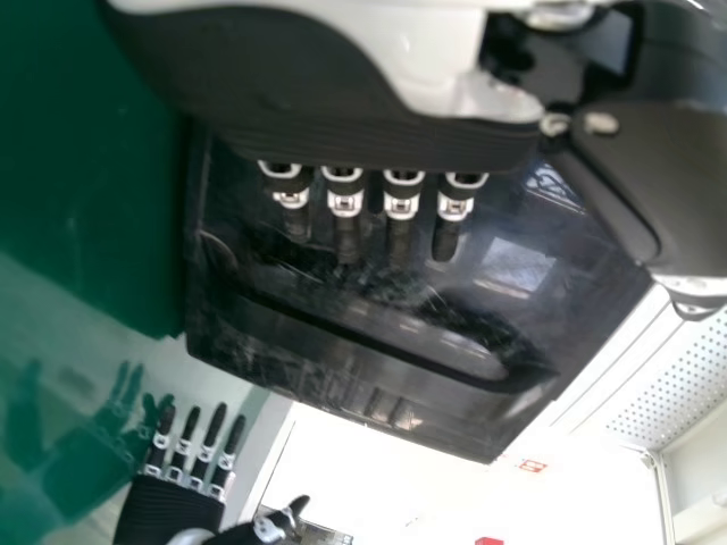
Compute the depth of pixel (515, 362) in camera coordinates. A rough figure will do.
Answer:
24 cm
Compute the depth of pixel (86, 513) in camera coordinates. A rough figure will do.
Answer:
24 cm
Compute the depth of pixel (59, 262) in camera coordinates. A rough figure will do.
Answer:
16 cm
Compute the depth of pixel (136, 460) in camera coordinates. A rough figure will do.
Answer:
30 cm
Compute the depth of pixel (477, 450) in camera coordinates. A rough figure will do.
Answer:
30 cm
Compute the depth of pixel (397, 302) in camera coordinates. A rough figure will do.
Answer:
23 cm
